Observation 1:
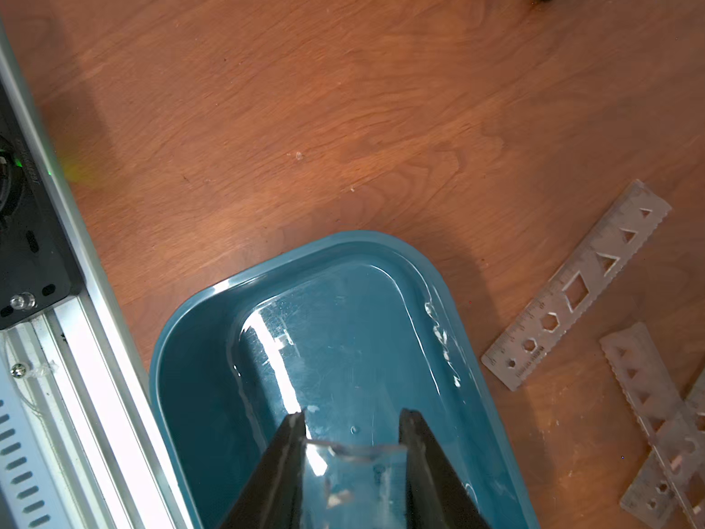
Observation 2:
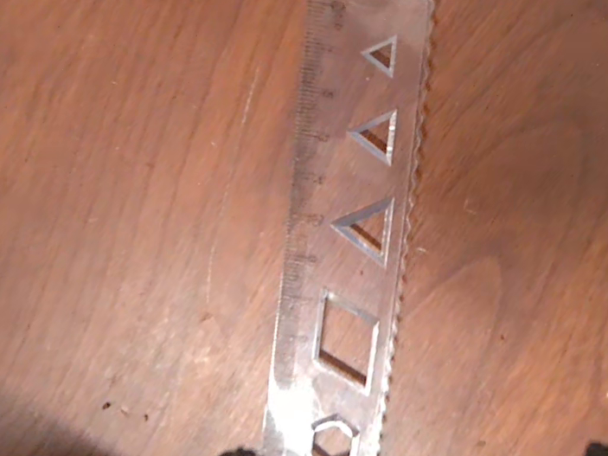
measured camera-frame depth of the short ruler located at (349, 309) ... 15 cm
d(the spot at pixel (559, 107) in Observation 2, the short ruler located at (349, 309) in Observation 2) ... 7 cm
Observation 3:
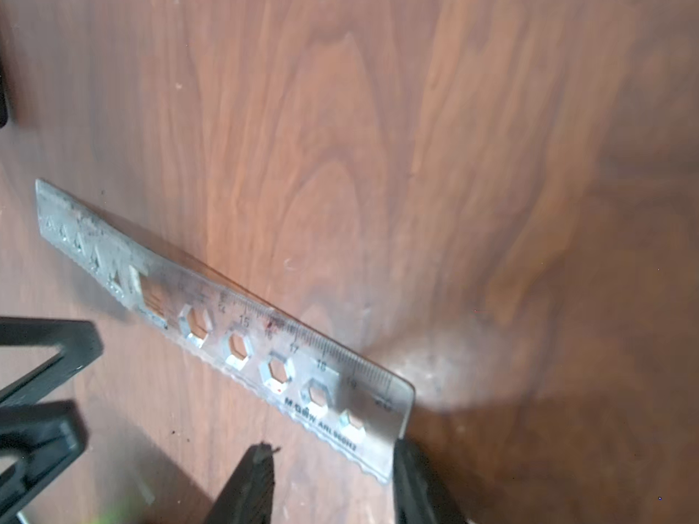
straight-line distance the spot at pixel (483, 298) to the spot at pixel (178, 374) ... 12 cm
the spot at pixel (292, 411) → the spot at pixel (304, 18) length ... 10 cm
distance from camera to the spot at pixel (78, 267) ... 17 cm
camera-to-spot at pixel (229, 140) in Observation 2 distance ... 15 cm
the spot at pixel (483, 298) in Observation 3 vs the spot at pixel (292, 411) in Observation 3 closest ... The spot at pixel (483, 298) in Observation 3
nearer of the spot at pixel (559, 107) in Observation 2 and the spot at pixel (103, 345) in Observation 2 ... The spot at pixel (559, 107) in Observation 2
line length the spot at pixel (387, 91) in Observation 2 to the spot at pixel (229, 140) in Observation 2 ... 4 cm
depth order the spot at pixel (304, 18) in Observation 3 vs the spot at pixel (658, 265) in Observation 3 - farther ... The spot at pixel (304, 18) in Observation 3
